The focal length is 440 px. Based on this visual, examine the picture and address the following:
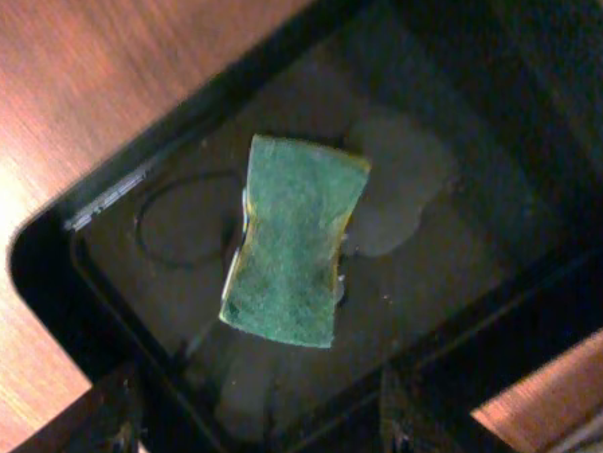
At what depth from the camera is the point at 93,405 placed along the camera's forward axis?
7.0cm

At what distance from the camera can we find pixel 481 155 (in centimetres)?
22.9

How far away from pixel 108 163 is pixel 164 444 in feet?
0.457

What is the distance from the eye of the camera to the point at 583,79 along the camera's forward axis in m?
0.212

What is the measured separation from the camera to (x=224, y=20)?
21.5cm

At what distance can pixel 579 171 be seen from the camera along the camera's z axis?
0.233m

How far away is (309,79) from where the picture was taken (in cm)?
21.9

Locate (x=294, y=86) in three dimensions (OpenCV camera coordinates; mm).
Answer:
(-4, -70, 219)

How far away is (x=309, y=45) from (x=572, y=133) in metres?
0.139

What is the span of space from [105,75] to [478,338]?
9.29 inches

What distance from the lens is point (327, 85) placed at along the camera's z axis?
22.0cm

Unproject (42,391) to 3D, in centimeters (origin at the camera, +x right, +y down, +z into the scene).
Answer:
(-14.5, 9.2, 23.0)

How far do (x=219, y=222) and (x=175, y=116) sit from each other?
2.34 inches

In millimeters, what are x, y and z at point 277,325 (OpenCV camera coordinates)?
(-12, 46, 202)

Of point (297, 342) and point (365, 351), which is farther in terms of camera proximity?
point (365, 351)

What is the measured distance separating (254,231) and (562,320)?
150mm

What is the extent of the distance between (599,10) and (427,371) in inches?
7.12

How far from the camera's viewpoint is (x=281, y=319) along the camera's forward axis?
20.2 centimetres

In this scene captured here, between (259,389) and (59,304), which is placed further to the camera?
(259,389)

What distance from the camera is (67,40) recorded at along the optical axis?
0.691 ft

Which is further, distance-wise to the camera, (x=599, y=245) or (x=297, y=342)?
(x=599, y=245)
